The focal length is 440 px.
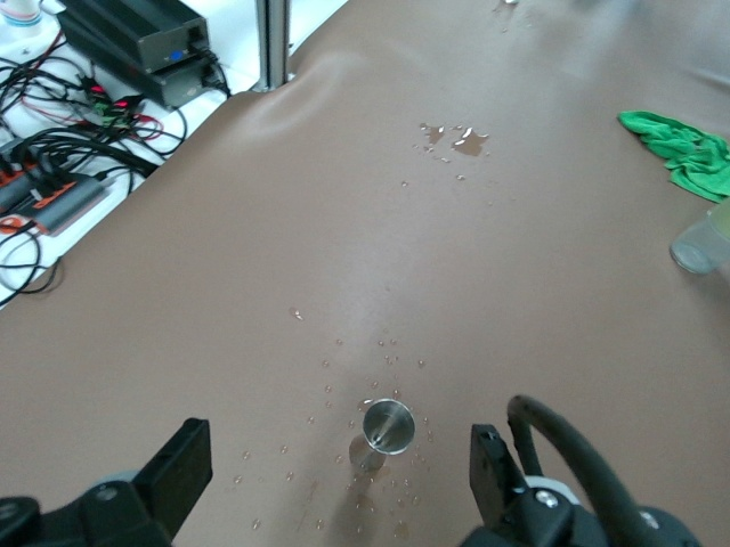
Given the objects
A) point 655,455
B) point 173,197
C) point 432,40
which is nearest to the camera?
point 655,455

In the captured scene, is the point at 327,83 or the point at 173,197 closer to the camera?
the point at 173,197

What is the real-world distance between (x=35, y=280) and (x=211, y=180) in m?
0.255

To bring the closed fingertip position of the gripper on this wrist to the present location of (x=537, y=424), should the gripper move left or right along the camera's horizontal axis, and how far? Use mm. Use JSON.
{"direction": "right", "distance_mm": 58}

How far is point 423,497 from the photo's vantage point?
0.470 m

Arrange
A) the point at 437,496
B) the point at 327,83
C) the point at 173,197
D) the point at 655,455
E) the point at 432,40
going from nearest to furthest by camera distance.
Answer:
the point at 437,496 → the point at 655,455 → the point at 173,197 → the point at 327,83 → the point at 432,40

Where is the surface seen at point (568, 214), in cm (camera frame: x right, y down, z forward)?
(33.5, -10.7, 73.8)

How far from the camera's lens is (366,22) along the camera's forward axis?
95.2 cm

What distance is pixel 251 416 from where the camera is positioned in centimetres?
48.5

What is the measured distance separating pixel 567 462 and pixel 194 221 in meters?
0.588

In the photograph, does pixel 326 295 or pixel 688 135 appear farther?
pixel 688 135

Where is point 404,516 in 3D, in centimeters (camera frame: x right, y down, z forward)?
(3.7, 24.8, 45.7)

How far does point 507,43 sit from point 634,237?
55.5 cm

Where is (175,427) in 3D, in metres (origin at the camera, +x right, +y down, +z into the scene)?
(-0.205, 0.159, 0.466)

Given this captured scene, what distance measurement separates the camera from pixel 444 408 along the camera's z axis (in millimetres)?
525

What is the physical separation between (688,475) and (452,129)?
62.6 cm

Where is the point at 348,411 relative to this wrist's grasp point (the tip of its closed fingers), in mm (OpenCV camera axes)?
(-13, 91, 341)

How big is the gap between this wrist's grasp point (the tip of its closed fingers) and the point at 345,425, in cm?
34.8

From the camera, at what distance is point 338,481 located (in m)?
0.465

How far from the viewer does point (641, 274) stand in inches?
27.29

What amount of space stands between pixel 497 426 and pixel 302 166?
0.467 m

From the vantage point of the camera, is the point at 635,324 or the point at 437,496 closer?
the point at 437,496

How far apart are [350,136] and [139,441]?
54.7cm

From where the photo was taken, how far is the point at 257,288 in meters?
0.569

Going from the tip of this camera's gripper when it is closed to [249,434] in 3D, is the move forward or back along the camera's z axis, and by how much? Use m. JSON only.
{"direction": "forward", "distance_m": 0.310}

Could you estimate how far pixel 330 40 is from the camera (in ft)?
2.927

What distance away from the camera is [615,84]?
38.75 inches
